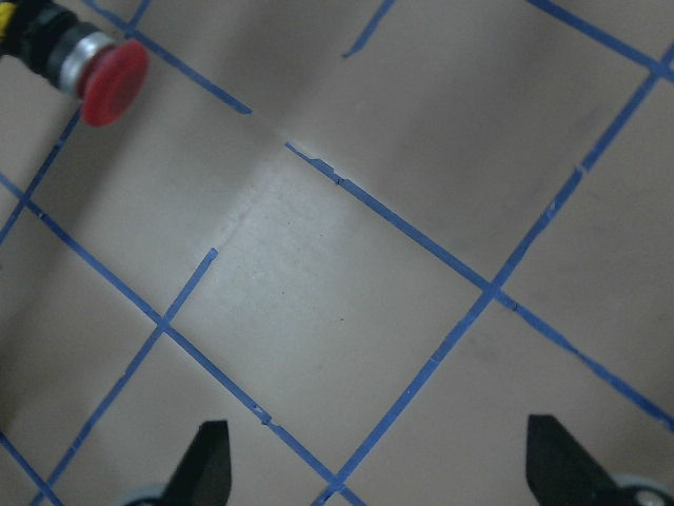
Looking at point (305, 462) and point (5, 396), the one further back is point (5, 396).
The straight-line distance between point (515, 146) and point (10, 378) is 62.4cm.
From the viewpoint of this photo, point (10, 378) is 57.7cm away.
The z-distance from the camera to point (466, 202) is 45.8cm.
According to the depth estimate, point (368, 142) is 48.3cm from the camera.
